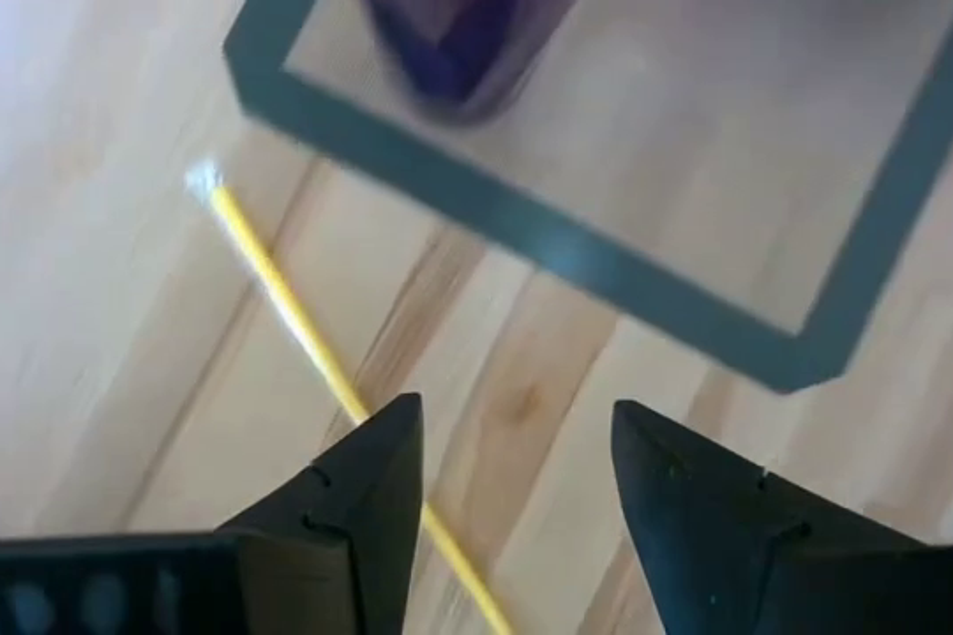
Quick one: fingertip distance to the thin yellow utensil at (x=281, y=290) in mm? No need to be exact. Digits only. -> 154
